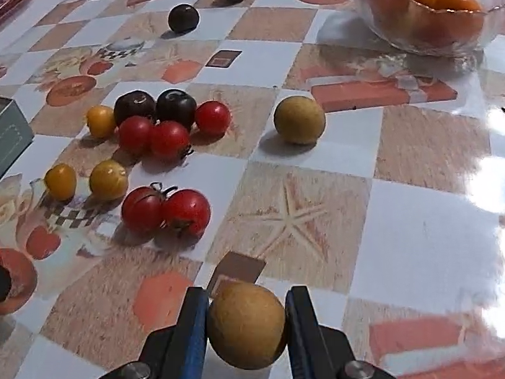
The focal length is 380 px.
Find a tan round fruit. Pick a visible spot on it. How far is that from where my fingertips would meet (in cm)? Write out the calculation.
Where the fingertips would meet: pixel (247, 309), depth ≈ 12.9 cm
Tan round fruit: pixel (249, 324), depth ≈ 10.0 cm
Ahead = object depth - fingertip depth = 10.0 - 12.9 = -2.9 cm
Right of the fingertips ≈ 0.0 cm
Down from the fingertips ≈ -0.4 cm
Distance = √(ahead² + right² + down²) = √((-2.9)² + 0.0² + (-0.4)²) = 2.9 cm
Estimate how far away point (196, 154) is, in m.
0.213
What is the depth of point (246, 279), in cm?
16.2
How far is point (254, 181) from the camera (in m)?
0.194
